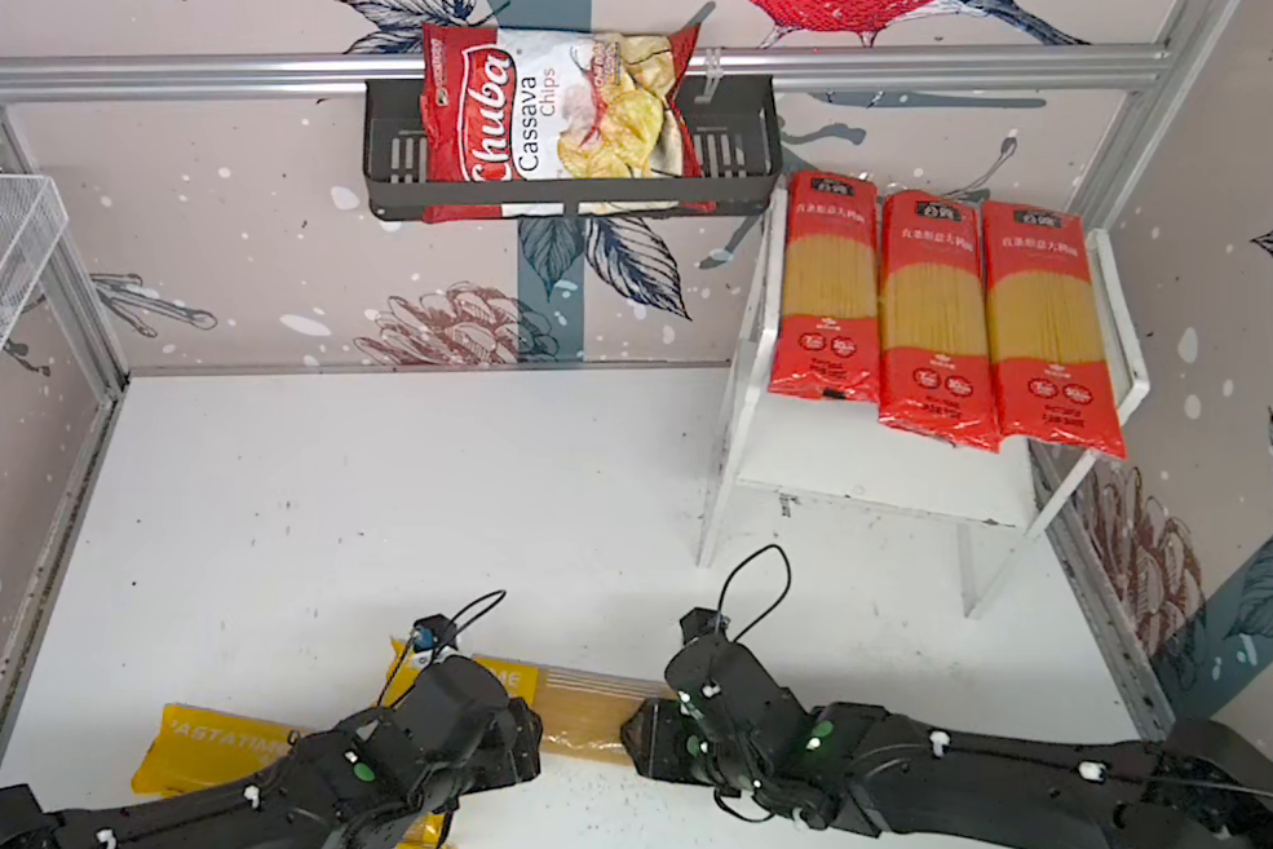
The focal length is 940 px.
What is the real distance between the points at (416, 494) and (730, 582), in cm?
51.2
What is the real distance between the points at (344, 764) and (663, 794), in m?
0.372
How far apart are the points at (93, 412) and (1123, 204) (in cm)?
127.8
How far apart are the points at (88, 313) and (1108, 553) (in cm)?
126.4
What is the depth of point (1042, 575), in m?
1.039
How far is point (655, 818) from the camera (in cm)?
86.6
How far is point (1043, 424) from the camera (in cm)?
70.5
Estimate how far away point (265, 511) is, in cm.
110.0
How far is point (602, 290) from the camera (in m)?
1.200
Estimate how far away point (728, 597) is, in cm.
66.3
